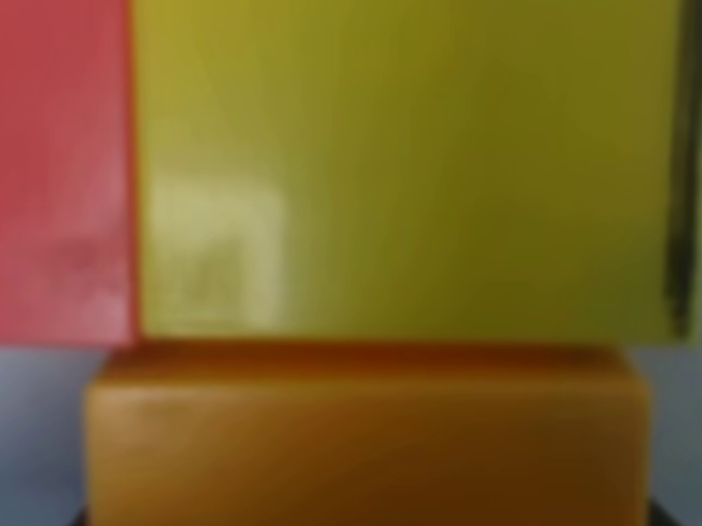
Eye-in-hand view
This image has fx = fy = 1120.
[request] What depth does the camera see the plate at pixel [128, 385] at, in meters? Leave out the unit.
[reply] Plate not visible
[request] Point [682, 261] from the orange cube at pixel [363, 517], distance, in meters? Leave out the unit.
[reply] 0.029
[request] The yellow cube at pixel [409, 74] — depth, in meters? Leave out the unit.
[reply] 0.074
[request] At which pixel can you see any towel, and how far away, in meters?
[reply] Can't see any towel
